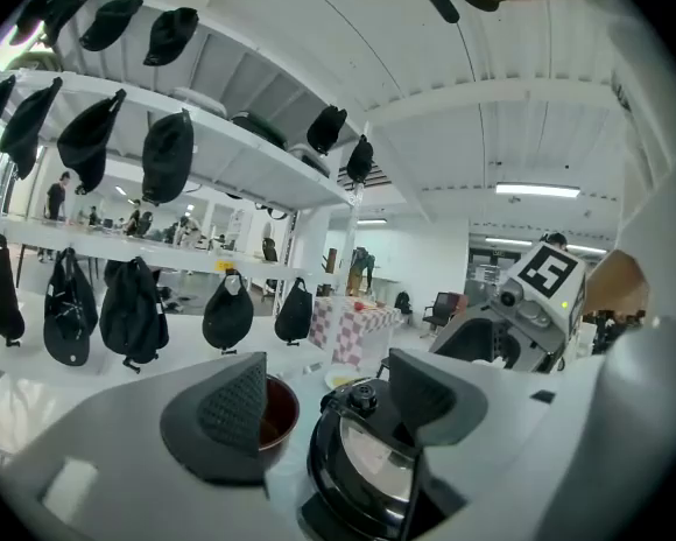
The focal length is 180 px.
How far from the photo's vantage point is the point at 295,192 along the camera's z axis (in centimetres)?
89.5

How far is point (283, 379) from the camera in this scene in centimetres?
57.6

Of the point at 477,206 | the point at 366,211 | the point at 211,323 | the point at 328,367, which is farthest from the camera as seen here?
the point at 366,211

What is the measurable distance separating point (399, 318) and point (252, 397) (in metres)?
1.971

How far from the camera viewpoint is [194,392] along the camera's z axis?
0.043 meters

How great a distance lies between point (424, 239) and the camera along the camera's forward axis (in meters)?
4.141

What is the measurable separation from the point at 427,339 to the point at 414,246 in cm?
224.9

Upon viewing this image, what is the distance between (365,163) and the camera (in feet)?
2.722

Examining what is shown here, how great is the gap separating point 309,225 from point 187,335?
99.6 centimetres

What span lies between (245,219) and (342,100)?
3.808 m

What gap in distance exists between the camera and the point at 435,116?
4.739 ft

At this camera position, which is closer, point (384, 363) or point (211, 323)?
point (211, 323)

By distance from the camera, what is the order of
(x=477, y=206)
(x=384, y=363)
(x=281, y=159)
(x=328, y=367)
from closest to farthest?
(x=281, y=159), (x=328, y=367), (x=384, y=363), (x=477, y=206)

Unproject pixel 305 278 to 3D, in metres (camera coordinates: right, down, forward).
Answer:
(-0.131, 0.031, 0.716)

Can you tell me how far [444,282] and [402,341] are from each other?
5.717 ft

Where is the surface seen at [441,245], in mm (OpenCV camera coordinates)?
(2472, -587, 3897)

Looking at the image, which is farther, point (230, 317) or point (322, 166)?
point (322, 166)

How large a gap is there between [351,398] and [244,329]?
40.9 cm

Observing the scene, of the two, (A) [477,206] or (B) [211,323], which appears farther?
(A) [477,206]

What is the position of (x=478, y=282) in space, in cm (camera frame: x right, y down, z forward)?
(353.6, 32.7, 382.2)

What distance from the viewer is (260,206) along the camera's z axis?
1169 millimetres

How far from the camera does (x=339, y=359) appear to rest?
1.228 metres

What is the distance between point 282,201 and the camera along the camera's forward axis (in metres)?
1.100
